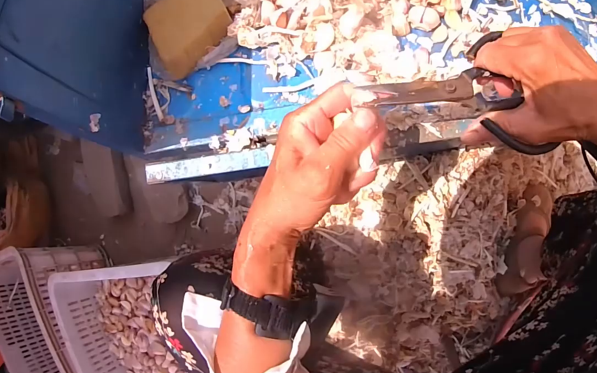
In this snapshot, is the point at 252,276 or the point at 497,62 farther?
the point at 252,276

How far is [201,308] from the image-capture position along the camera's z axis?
0.288 meters

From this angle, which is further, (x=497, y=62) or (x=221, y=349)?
(x=221, y=349)

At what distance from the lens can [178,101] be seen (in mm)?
354

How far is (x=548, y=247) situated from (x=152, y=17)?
0.634m

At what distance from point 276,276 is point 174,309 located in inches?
4.42

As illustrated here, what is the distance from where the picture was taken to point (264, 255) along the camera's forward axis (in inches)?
9.86

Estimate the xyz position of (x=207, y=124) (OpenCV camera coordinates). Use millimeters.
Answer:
(-97, -61, 344)

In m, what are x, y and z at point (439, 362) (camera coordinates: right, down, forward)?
(0.294, 0.423, 0.662)

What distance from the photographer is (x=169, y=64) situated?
32.9cm

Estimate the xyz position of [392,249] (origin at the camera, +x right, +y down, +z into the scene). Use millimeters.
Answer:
(155, 110, 556)

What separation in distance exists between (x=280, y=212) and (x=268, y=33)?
201mm

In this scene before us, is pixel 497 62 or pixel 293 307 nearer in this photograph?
pixel 497 62

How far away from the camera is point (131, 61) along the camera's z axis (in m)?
0.328

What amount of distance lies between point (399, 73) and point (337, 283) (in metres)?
0.458

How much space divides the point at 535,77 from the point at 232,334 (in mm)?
294

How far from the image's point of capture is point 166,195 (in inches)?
27.49

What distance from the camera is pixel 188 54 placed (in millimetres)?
329

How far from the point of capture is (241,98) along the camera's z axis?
0.344 m

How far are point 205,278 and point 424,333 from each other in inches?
18.71

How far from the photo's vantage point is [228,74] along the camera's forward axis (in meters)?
0.349
